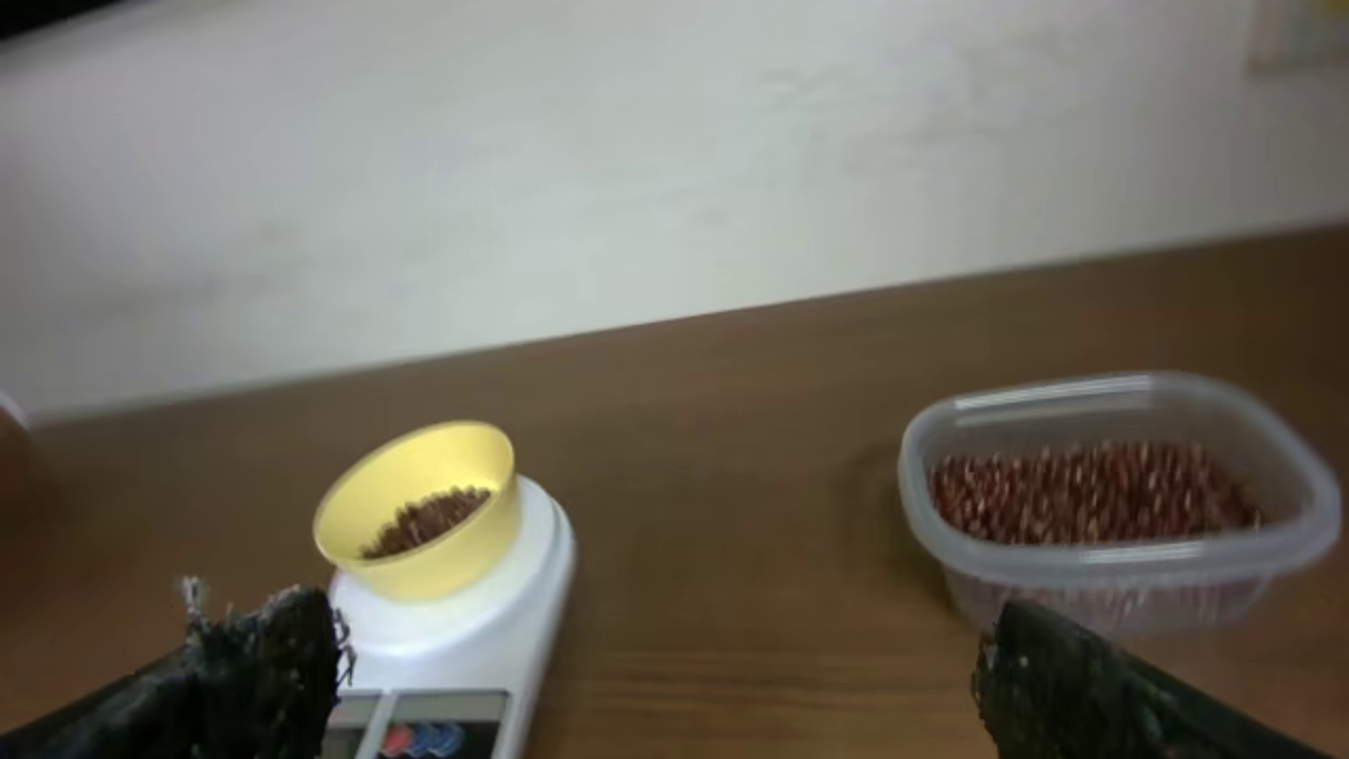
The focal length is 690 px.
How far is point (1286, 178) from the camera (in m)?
0.55
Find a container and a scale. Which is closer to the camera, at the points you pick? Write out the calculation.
Container: pixel (1135, 589), depth ≈ 27.4 cm
Scale: pixel (437, 696), depth ≈ 34.9 cm
Depths: 27.4 < 34.9
Closer: container
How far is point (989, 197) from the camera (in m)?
0.59
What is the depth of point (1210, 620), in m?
0.29
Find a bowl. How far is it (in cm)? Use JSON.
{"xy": [456, 454], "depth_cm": 45.0}
